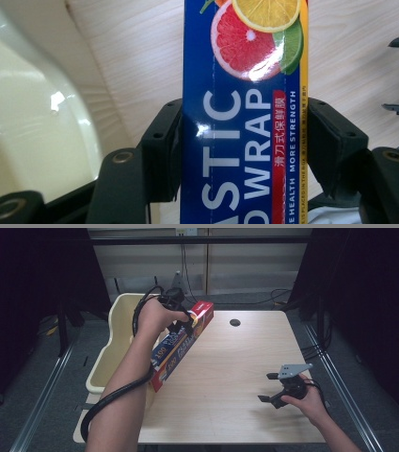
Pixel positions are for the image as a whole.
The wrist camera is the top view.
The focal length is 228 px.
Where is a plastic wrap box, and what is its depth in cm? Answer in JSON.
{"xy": [244, 80], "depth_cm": 9.0}
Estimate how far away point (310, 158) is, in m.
0.091
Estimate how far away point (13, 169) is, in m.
0.273
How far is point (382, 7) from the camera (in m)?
0.380
